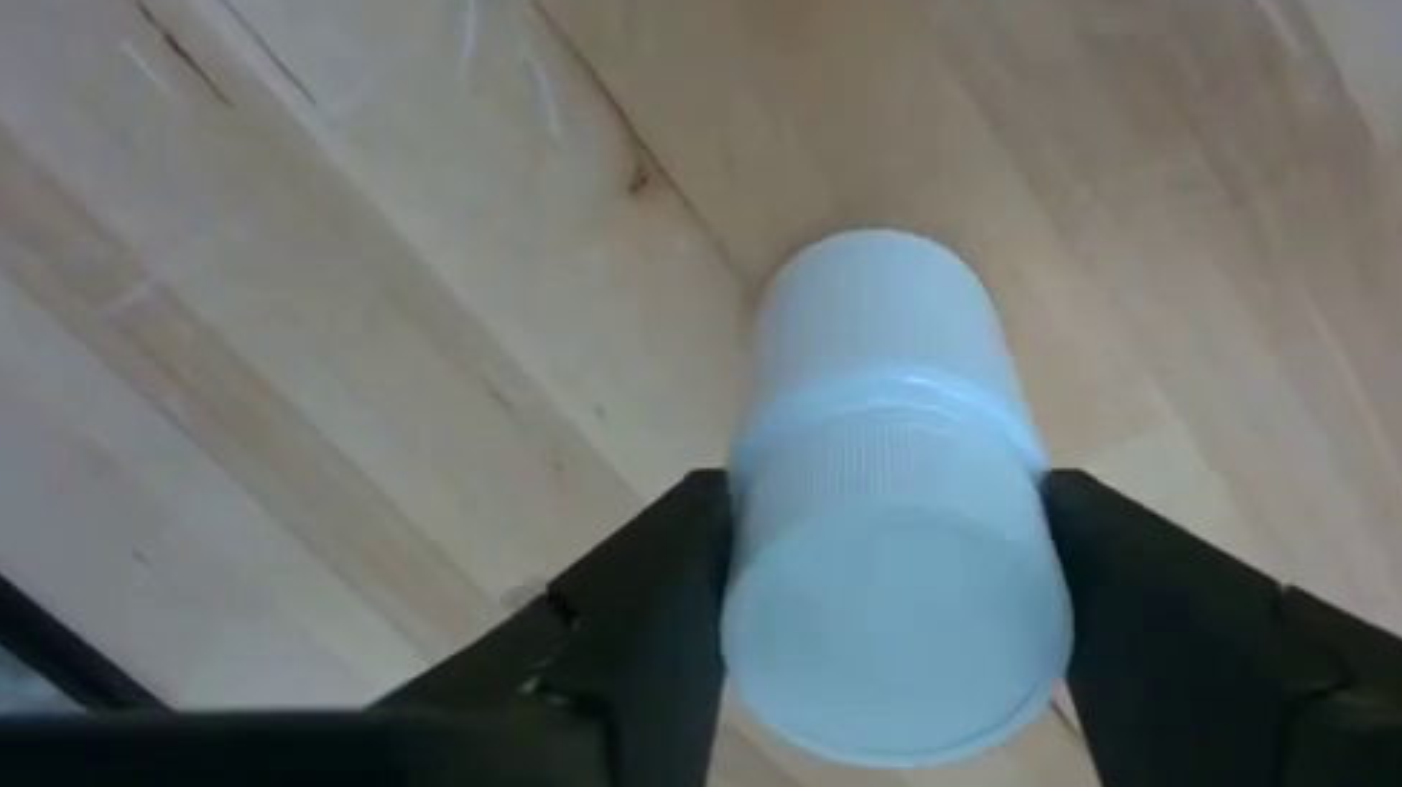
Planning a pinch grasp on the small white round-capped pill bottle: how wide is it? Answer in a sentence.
The breadth of the small white round-capped pill bottle is about 0.031 m.
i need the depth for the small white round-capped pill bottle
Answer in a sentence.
From where the picture was taken, the small white round-capped pill bottle is about 0.087 m away.
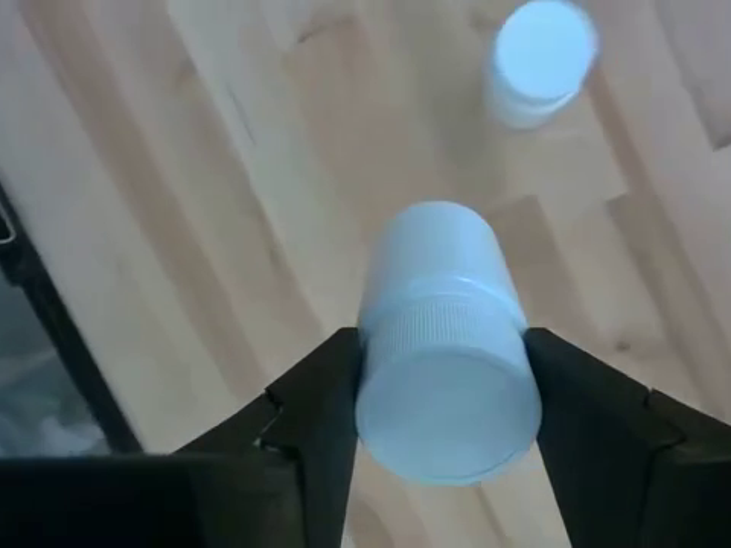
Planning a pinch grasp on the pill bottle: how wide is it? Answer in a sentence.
The breadth of the pill bottle is about 0.031 m.
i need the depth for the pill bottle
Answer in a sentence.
From where the picture was taken, the pill bottle is about 0.087 m away.
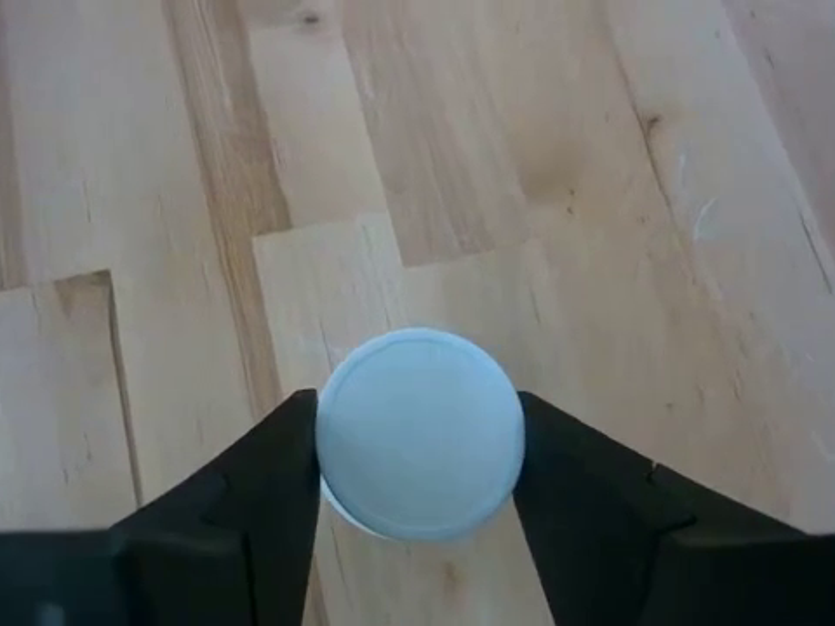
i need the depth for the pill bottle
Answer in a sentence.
From where the picture was taken, the pill bottle is about 0.093 m away.
